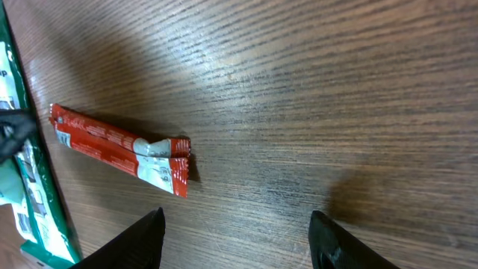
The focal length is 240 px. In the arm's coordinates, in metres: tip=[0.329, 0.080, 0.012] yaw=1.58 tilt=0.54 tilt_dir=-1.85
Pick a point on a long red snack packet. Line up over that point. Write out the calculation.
Long red snack packet: pixel (172, 148)
Going straight down, the gripper lands at: (262, 194)
Error right in the picture ≈ -0.052 m
Error up in the picture ≈ 0.015 m
Picture right, in the arm's axes = (cos(yaw), sin(yaw)) = (cos(1.58), sin(1.58)) = (-0.009, 1.000)
Picture up, in the arm's axes = (-sin(yaw), cos(yaw)) = (-1.000, -0.009)
Move = error right × picture right + error up × picture up = -0.052 × (-0.009, 1.000) + 0.015 × (-1.000, -0.009) = (-0.015, -0.052) m
Goal = tip + move = (0.329, 0.080) + (-0.015, -0.052) = (0.314, 0.028) m
Distance to move = √((-0.015)² + (-0.052)²) = 0.054 m
Lined up already (within 0.02 m)? 0.054 ≥ 0.02, so no
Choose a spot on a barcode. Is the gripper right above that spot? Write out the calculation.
Barcode: pixel (63, 137)
Going straight down, the gripper lands at: (262, 194)
Error right in the picture ≈ -0.170 m
Error up in the picture ≈ 0.004 m
Picture right, in the arm's axes = (cos(yaw), sin(yaw)) = (cos(1.58), sin(1.58)) = (-0.009, 1.000)
Picture up, in the arm's axes = (-sin(yaw), cos(yaw)) = (-1.000, -0.009)
Move = error right × picture right + error up × picture up = -0.170 × (-0.009, 1.000) + 0.004 × (-1.000, -0.009) = (-0.002, -0.170) m
Goal = tip + move = (0.329, 0.080) + (-0.002, -0.170) = (0.327, -0.090) m
Distance to move = √((-0.002)² + (-0.170)²) = 0.170 m
Lined up (within 0.02 m)? 0.170 ≥ 0.02, so no
